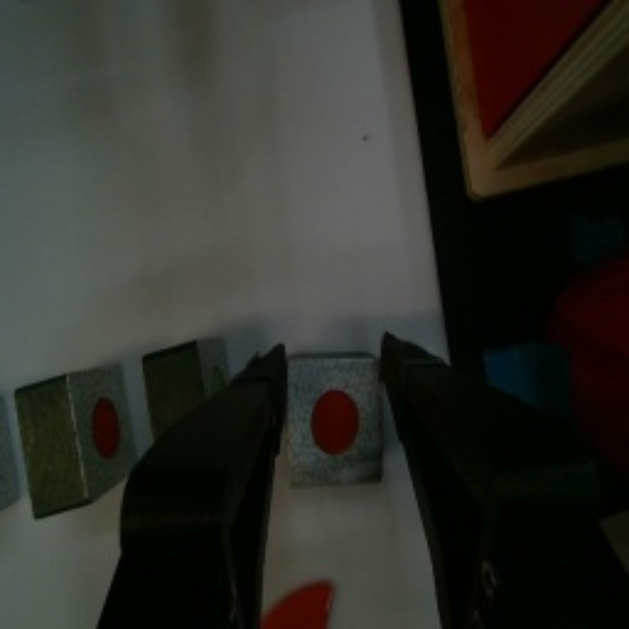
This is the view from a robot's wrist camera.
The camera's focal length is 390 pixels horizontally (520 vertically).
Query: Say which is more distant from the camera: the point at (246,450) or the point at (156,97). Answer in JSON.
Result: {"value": "point at (156,97)"}
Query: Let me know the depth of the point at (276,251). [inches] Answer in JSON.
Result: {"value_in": 6.8}
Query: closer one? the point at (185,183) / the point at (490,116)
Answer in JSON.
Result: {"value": "point at (490,116)"}
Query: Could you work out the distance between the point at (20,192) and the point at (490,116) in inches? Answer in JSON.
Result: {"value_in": 8.1}
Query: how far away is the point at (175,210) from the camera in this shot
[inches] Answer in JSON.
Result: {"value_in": 6.8}
